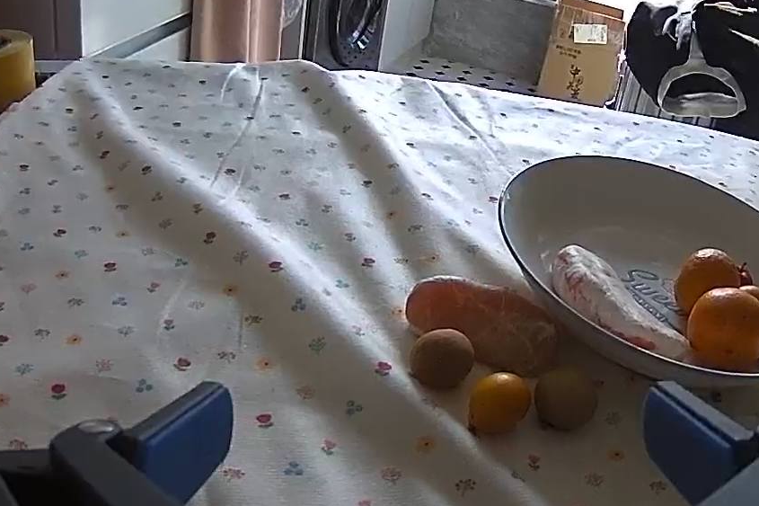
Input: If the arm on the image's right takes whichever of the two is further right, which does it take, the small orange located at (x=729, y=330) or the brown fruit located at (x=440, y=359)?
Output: the small orange
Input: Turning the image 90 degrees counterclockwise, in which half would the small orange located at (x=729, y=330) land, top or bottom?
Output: top
